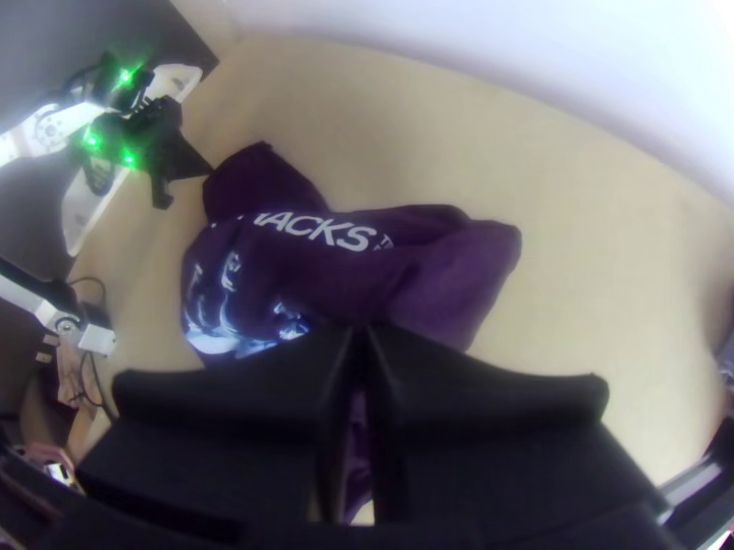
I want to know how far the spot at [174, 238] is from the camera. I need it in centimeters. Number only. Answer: 50.1
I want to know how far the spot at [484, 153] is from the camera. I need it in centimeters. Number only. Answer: 37.6
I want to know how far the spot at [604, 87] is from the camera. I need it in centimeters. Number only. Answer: 37.0
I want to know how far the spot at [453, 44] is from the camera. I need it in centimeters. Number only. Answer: 49.3
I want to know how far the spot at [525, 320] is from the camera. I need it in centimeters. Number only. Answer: 31.3
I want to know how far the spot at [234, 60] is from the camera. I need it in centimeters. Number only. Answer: 62.1
